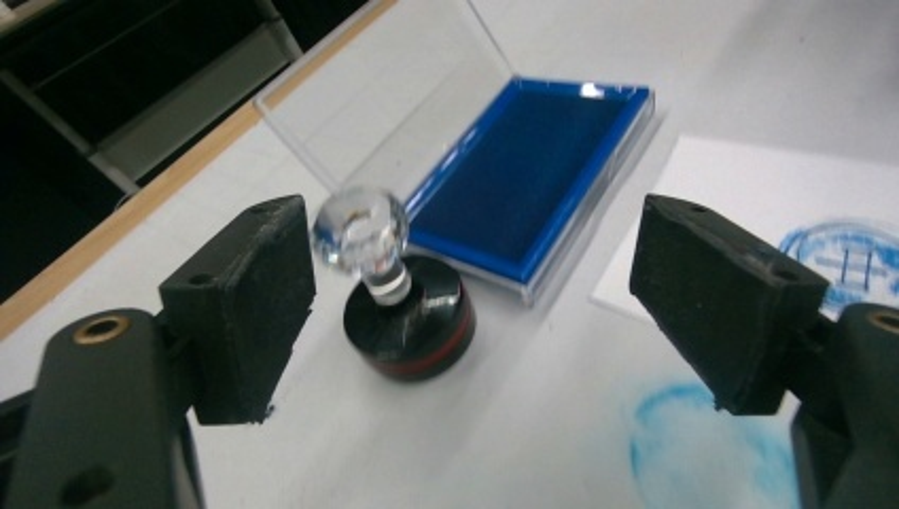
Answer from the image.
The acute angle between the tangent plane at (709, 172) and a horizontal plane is 1°.
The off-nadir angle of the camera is 44°.
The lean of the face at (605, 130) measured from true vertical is 88°.
